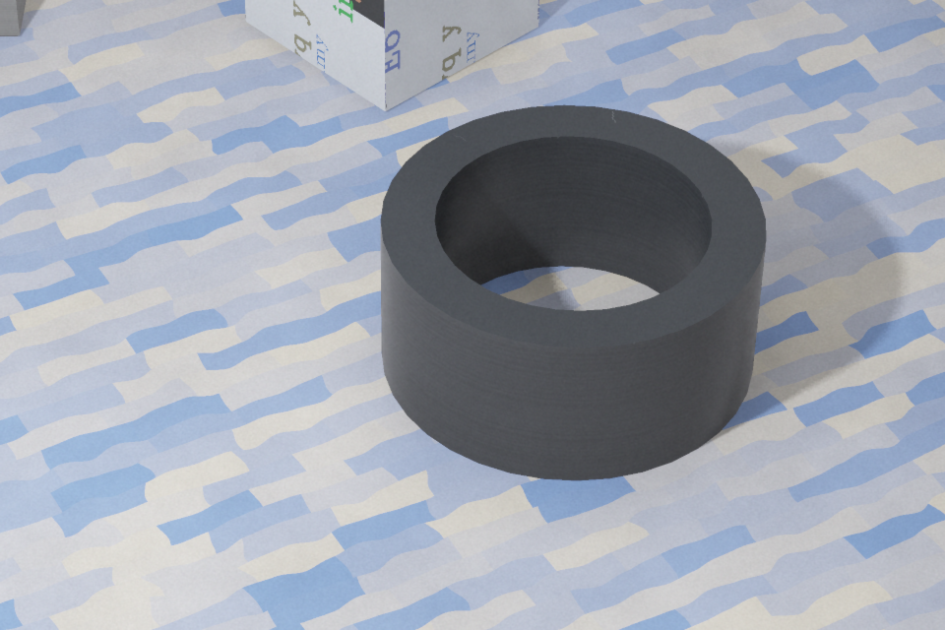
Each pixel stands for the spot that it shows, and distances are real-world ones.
[INFO] point-to-point distance pixel column 663, row 16–pixel column 608, row 373: 22.4 cm.
[INFO] pixel column 85, row 335 depth value: 82.3 cm.
[INFO] pixel column 195, row 124 depth from viewpoint: 89.9 cm.
[INFO] d(pixel column 598, row 199, pixel column 563, row 523): 11.0 cm.
[INFO] viewer distance to pixel column 663, row 16: 94.7 cm.
[INFO] distance from camera to pixel column 563, row 523: 76.8 cm.
